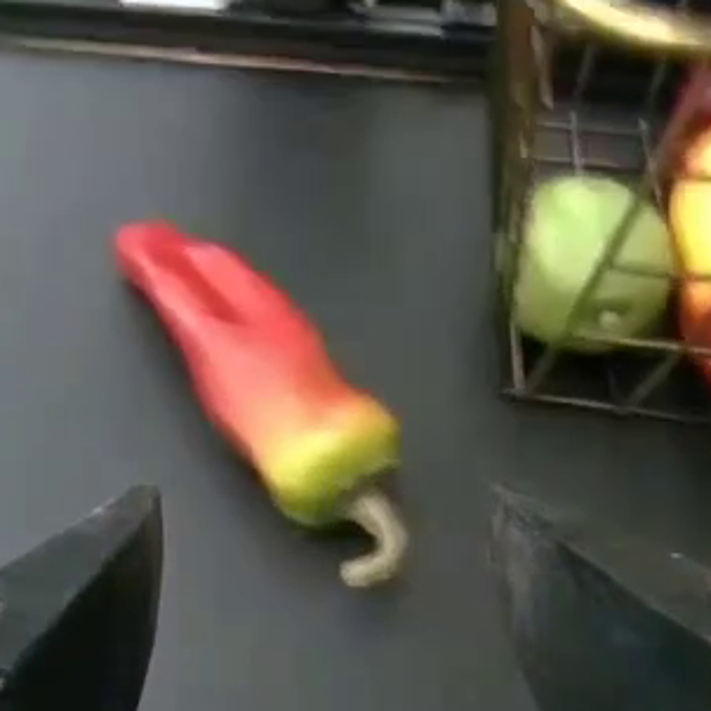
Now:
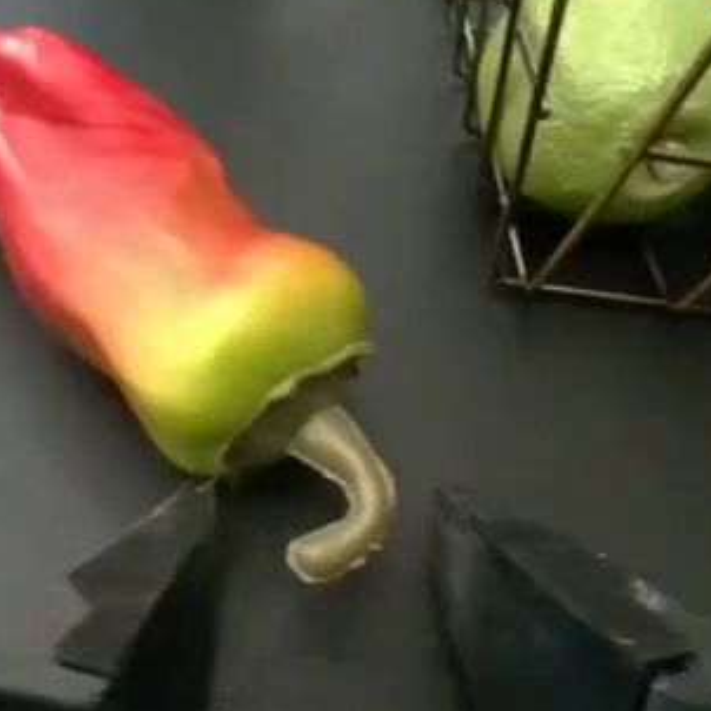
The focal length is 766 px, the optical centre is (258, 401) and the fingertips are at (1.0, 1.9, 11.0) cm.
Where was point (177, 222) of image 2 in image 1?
[294, 386]
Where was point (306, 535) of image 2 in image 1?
[350, 560]
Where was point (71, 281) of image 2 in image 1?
[235, 414]
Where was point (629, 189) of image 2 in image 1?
[582, 335]
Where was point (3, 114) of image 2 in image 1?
[197, 311]
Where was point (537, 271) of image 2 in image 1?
[528, 384]
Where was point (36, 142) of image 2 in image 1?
[215, 331]
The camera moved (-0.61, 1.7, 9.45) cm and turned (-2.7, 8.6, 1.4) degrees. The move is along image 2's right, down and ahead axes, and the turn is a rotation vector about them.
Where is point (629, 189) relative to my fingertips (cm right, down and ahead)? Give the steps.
In image 1: (582, 335)
Lens distortion: small
With the camera's turn undone = (582, 335) rotated by (2.7, -8.6, -1.4) degrees = (453, 296)
Shift in x = 453 - 629 = -176 px
Pixels from centre = 453 - 258 = 195 px
Depth = (focal length * move right - pixels from centre * move ahead) / shift = (766 * (-0.61) - 195 * 9.45) / (-176) = (-467.26 - 1842.75) / (-176) = -2310.01 / (-176) = 13.1 cm
Right of the camera = (x - centre x) * depth / focal length = (629 - 258) * 13.1 / 766 = 6.3 cm
Down from the camera = (y - centre y) * depth / focal length = (189 - 401) * 13.1 / 766 = -3.6 cm
From the fingertips = (right, down, depth) - fingertips = (6.3, -3.6, 13.1) - (1.0, 1.9, 11.0) = (5.3, -5.5, 2.1) cm
Is that point where the fingertips would close? no
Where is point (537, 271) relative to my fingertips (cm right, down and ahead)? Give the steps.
In image 1: (528, 384)
Lens distortion: small
With the camera's turn undone = (528, 384) rotated by (2.7, -8.6, -1.4) degrees = (404, 344)
Shift in x = 404 - 537 = -133 px
Pixels from centre = 404 - 258 = 146 px
Depth = (focal length * move right - pixels from centre * move ahead) / shift = (766 * (-0.61) - 146 * 9.45) / (-133) = (-467.26 - 1379.7) / (-133) = -1846.96 / (-133) = 13.9 cm
Right of the camera = (x - centre x) * depth / focal length = (537 - 258) * 13.9 / 766 = 5.1 cm
Down from the camera = (y - centre y) * depth / focal length = (271 - 401) * 13.9 / 766 = -2.4 cm
From the fingertips = (right, down, depth) - fingertips = (5.1, -2.4, 13.9) - (1.0, 1.9, 11.0) = (4.1, -4.3, 2.9) cm
Is that point where the fingertips would close? no
